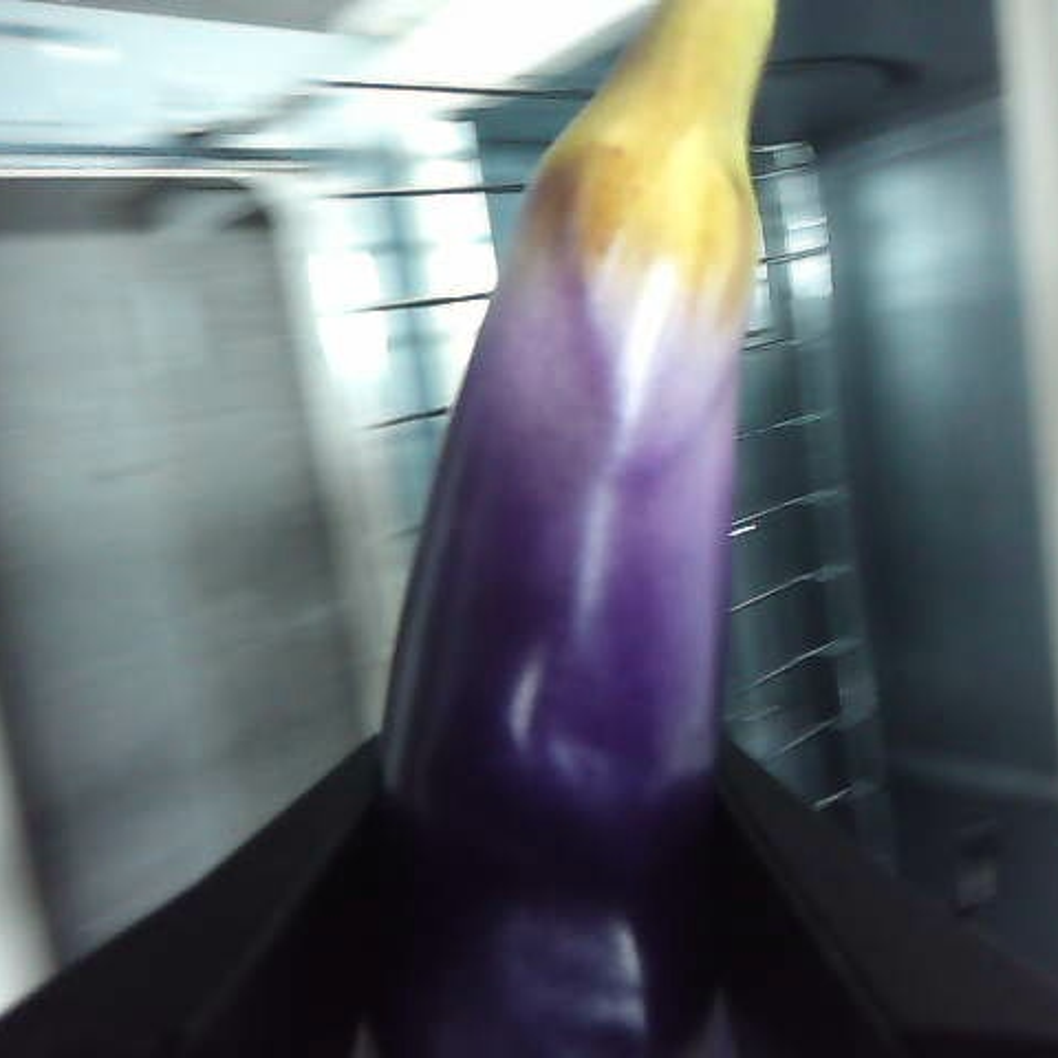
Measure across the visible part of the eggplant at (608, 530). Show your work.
Real span ≈ 2.8 cm
Edges: (427, 519), (728, 538)
Span in the image = √((728 - 427)² + (538 - 519)²) = 302 px
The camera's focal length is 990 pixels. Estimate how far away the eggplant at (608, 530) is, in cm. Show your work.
Distance from the camera = focal length · real span / span in the image = 990 · 2.8 / 302 = 9.2 cm
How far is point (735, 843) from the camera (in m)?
0.094
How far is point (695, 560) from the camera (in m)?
0.089
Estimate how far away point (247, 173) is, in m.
0.260
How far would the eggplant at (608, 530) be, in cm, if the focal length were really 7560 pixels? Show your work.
Distance from the camera = focal length · real span / span in the image = 7560 · 2.8 / 302 = 70.1 cm
